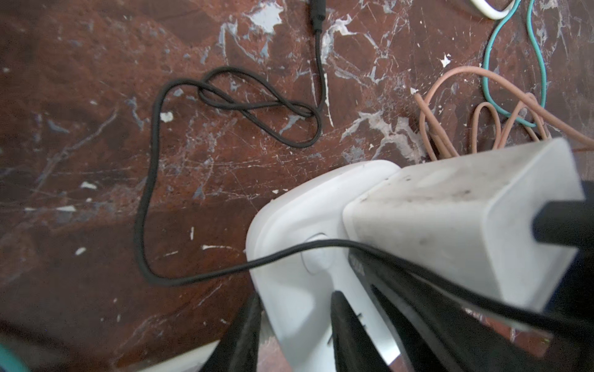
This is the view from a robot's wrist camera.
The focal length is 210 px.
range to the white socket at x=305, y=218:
3.8 inches.
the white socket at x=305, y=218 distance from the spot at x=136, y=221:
3.1 inches.
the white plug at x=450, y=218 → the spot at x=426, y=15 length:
7.7 inches.
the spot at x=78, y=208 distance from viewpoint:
3.5 inches.
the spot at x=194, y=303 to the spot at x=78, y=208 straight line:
2.5 inches.
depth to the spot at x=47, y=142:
3.3 inches.
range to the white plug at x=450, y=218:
2.1 inches.
